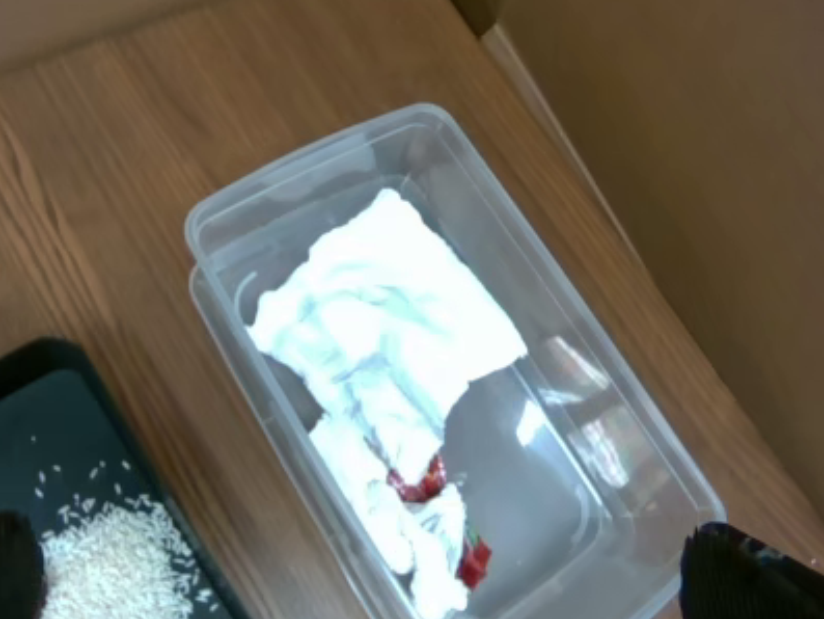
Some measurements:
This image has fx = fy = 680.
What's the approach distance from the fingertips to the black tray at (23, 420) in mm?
About 268 millimetres.
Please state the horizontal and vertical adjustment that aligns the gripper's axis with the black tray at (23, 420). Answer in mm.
210 millimetres left; 168 millimetres down.
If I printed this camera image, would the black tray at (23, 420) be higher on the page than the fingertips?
Yes.
